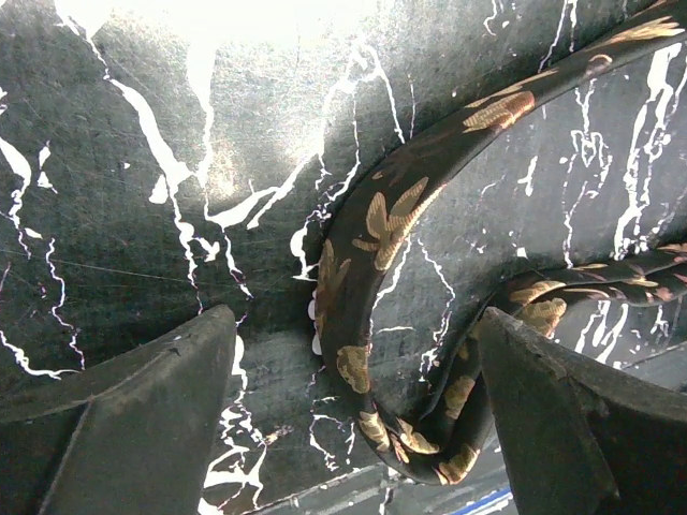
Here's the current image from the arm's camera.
Relative to the camera, pixel (155, 113) sits at a depth of 12.1 cm.
From the lens, pixel (222, 34) is about 12.1 cm away.
The z-distance from the camera to pixel (198, 44) is 11.9 cm.
